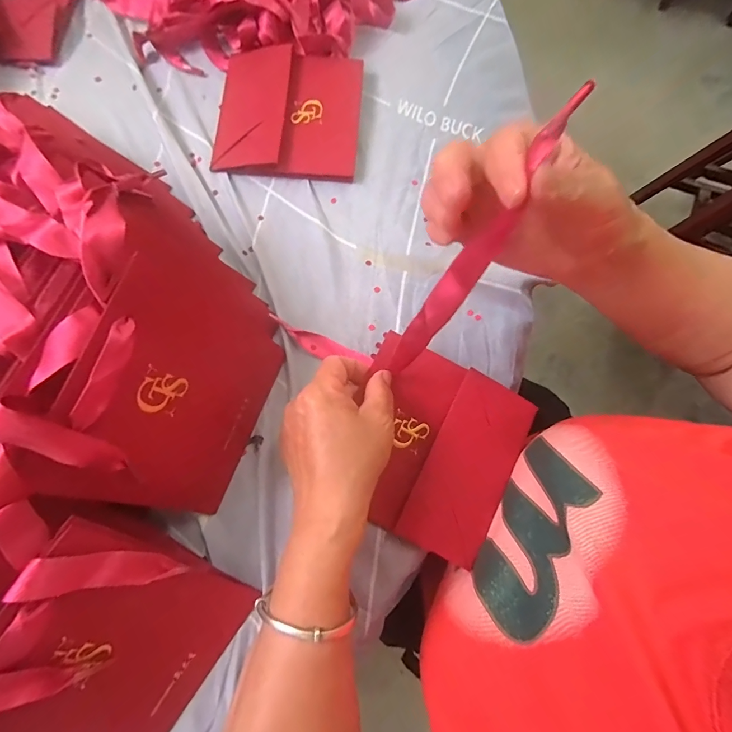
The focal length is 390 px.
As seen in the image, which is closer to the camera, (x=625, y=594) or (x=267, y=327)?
(x=625, y=594)

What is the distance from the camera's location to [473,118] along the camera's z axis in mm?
411

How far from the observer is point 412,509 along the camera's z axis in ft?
0.967

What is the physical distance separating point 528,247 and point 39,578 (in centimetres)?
33.3

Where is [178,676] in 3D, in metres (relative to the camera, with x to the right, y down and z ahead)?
(-0.125, 0.206, 0.259)

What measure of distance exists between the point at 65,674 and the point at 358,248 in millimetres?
354

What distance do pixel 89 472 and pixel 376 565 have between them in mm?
198

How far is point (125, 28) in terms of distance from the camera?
0.430 m

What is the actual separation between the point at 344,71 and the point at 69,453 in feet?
1.404

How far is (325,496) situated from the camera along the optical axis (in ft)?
0.761

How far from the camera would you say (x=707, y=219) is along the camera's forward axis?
1262 millimetres

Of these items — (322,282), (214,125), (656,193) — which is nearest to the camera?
(322,282)

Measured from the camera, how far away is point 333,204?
37.4cm

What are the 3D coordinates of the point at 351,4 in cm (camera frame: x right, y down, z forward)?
(-1.6, -39.5, 42.6)

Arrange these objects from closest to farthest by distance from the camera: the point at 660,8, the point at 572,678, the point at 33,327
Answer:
the point at 572,678, the point at 33,327, the point at 660,8

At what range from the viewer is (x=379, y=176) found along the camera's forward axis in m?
0.382

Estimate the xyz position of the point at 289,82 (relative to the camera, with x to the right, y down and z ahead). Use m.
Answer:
(-0.077, -0.284, 0.391)

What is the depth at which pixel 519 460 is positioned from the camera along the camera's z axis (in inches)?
11.90

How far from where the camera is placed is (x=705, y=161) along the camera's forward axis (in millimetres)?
1146

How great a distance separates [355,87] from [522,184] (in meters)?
0.324

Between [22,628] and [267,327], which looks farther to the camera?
[267,327]

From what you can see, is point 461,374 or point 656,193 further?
point 656,193

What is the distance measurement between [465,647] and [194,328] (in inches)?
10.52
